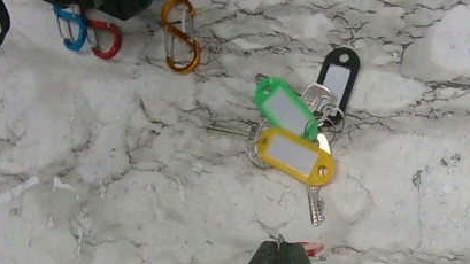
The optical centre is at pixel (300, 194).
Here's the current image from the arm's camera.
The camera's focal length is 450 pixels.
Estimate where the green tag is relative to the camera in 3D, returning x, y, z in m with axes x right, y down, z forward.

[-0.010, -0.051, 0.268]

